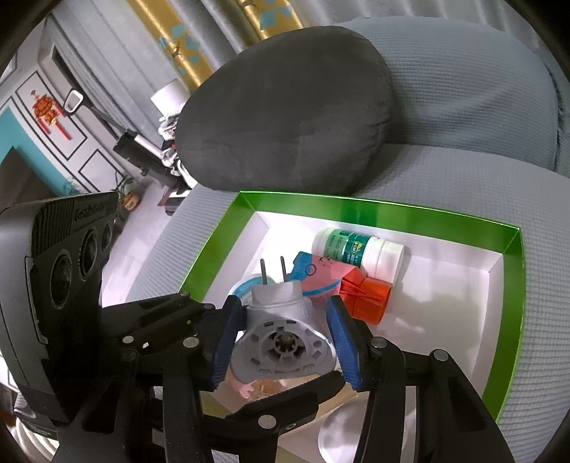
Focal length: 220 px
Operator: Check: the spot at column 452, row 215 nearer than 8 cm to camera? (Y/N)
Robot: N
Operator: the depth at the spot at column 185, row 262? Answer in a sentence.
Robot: From the lens, the spot at column 185, row 262 is about 29.6 cm away.
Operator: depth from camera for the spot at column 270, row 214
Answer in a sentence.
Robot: The z-distance from the camera to the spot at column 270, row 214 is 22.8 cm.
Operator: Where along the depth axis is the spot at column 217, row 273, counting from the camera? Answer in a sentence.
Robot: The spot at column 217, row 273 has a depth from the camera of 21.1 cm.
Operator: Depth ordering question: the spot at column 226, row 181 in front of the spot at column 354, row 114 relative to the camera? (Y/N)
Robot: N
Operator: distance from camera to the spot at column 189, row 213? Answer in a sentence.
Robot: The spot at column 189, row 213 lies at roughly 36.5 cm from the camera.
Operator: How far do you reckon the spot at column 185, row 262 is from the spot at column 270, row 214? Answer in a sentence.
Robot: The direct distance between the spot at column 185, row 262 and the spot at column 270, row 214 works out to 15.7 cm.
